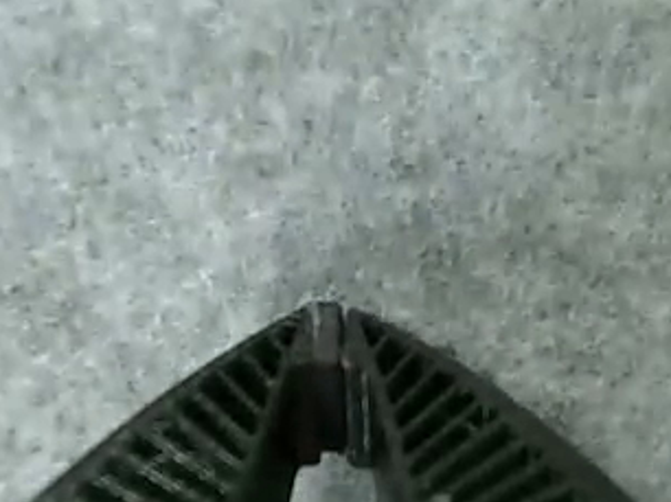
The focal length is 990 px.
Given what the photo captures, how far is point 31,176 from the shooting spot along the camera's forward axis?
5.95 inches

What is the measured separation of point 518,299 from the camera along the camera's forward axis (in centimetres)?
14.6

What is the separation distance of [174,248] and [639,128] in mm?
71

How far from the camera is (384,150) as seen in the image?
0.147 meters

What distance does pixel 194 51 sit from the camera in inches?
5.86

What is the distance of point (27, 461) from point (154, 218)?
40 mm

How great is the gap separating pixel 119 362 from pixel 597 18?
8.7 cm

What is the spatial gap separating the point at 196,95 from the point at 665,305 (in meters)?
0.076

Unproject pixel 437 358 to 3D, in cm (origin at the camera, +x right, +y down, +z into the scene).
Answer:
(1.2, 1.3, 11.9)

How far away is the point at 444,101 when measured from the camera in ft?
0.479

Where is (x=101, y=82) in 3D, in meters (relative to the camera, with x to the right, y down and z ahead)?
(-0.035, -0.025, 0.150)

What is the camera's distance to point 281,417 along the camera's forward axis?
11.9 centimetres

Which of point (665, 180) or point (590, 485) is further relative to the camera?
point (665, 180)

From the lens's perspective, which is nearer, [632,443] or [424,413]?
[424,413]

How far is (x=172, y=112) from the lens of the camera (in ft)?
0.490

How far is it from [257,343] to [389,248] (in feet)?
0.097

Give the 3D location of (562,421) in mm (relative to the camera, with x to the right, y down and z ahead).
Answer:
(33, 25, 146)

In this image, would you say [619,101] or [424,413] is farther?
[619,101]

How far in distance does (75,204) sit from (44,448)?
3.6 cm

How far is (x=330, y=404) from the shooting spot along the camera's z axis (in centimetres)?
12.6

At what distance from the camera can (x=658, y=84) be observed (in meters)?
0.143
